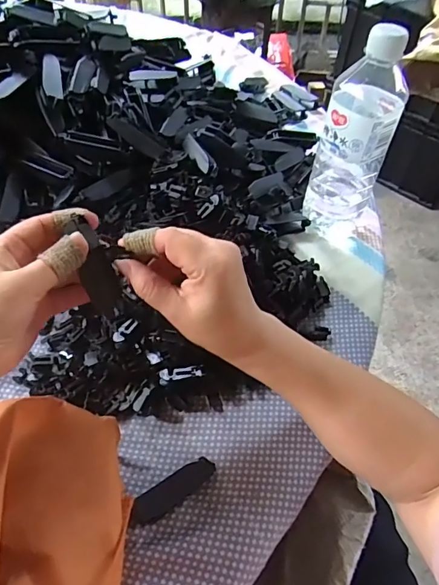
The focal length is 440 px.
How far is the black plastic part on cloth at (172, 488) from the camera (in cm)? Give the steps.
Edges: (128, 521), (215, 464)
Real size ≈ 7.9 cm
Apparent size = √((215 − 128)² + (521 − 464)²) = 104 px
Depth = focal length × real size ÷ apparent size = 440 × 7.9 ÷ 104 = 33.4 cm
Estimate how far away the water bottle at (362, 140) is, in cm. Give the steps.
Edges: (395, 24), (323, 232)
Real size ≈ 21.9 cm
Apparent size = √((395 − 323)² + (232 − 24)²) = 220 px
Depth = focal length × real size ÷ apparent size = 440 × 21.9 ÷ 220 = 43.8 cm
